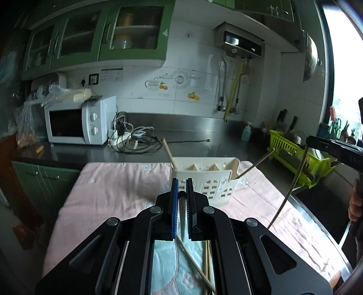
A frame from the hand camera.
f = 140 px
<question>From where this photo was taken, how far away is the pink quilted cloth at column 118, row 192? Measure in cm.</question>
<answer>38.6 centimetres, roughly.</answer>
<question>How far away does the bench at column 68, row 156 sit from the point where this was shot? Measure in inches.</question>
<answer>Close to 21.1 inches.</answer>
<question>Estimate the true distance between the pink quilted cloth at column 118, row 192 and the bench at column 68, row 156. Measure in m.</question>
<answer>It comes to 0.422 metres.</answer>
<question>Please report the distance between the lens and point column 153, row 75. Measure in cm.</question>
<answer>Roughly 90.8 centimetres.</answer>
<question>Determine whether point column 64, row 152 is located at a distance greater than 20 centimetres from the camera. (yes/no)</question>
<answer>Yes</answer>
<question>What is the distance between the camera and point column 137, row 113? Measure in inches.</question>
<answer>I'd estimate 39.1 inches.</answer>
